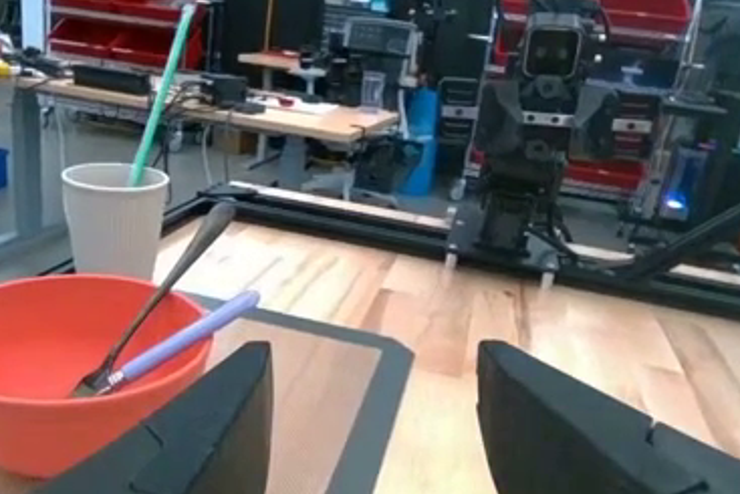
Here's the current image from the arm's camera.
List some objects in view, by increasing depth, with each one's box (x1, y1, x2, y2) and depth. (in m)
- purple marker: [97, 290, 260, 395]; 0.370 m
- white trash bin: [63, 163, 169, 280]; 0.504 m
- red storage bin: [111, 28, 202, 69]; 4.701 m
- red storage bin: [48, 18, 121, 58]; 4.795 m

